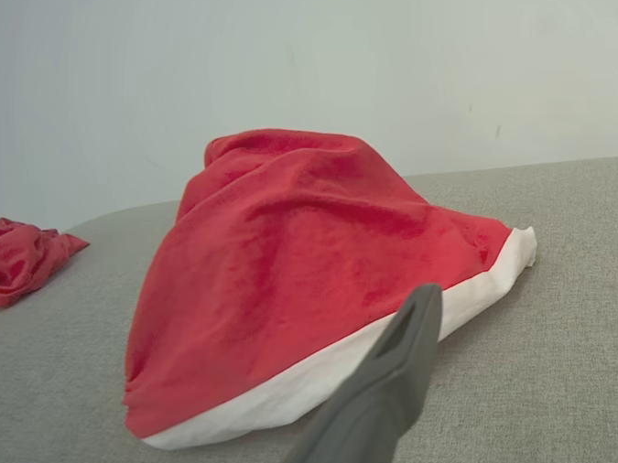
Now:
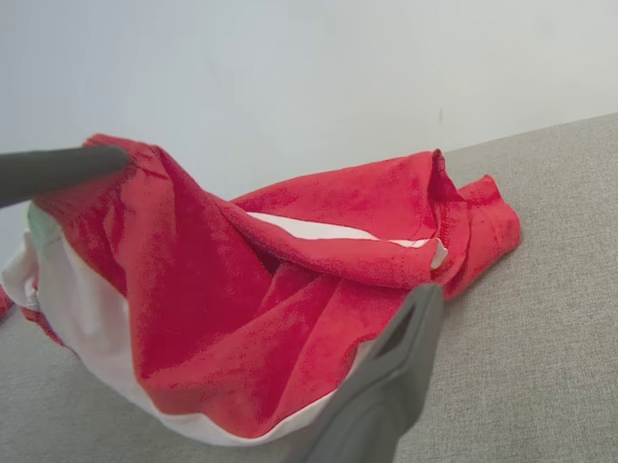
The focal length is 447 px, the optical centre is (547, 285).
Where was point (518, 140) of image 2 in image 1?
[576, 168]
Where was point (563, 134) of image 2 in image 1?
out of view
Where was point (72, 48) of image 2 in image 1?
[166, 21]
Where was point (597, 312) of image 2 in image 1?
out of view
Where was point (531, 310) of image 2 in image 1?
[577, 345]
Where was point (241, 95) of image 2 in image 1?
[315, 87]
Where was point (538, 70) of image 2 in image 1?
[602, 101]
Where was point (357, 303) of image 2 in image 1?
hidden
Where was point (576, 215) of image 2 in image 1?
out of view
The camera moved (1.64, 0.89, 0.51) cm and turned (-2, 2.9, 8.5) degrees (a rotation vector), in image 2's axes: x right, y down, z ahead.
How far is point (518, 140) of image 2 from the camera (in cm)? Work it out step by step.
Same point in image 1: (576, 168)
Lens distortion: small
With the camera's turn undone = (576, 168) rotated by (2, -2.9, -8.5) degrees = (535, 150)
Shift in x = 535 - 518 = 17 px
Pixels from centre = 535 - 547 = -12 px
Depth = (focal length · move right - pixels from centre · move ahead) / shift = (447 · 1.64 - (-12) · 0.51) / 17 = (733.08 - (-6.12)) / 17 = 739.2 / 17 = 43.5 cm
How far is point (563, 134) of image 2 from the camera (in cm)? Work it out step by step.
Same point in image 1: out of view, so can't triangulate
Depth ≈ 41.9 cm
